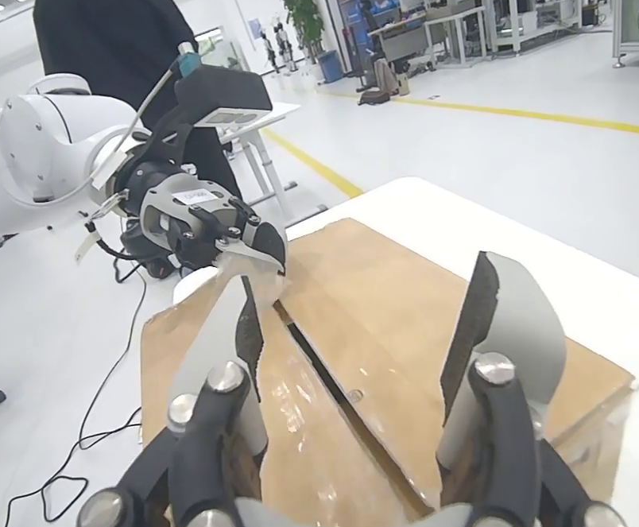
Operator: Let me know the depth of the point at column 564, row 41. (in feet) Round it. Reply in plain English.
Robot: The picture puts the point at column 564, row 41 at a depth of 12 ft.
